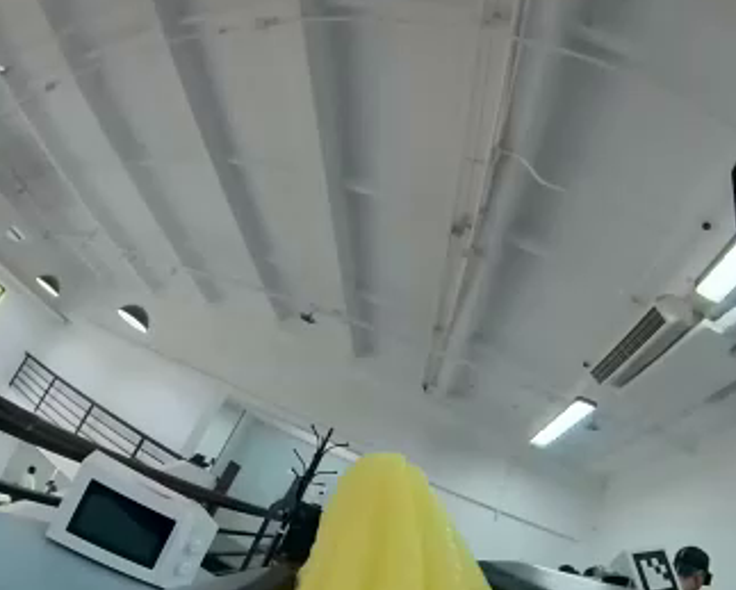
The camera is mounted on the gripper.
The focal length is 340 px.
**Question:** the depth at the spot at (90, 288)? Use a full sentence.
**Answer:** Looking through the camera, the spot at (90, 288) is about 6.87 metres away.

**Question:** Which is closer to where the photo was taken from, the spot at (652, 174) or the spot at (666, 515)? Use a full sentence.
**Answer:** The spot at (652, 174) and the spot at (666, 515) differ in depth, and the closer of them is the spot at (652, 174).

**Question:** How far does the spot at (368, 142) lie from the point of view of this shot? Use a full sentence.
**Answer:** Measured from the camera, the spot at (368, 142) is 2.78 metres away.

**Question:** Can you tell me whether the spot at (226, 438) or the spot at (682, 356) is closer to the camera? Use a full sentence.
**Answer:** Out of the spot at (226, 438) and the spot at (682, 356), closest to the camera is the spot at (682, 356).

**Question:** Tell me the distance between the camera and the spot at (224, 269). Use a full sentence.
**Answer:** The camera sees the spot at (224, 269) at a depth of 5.31 metres.

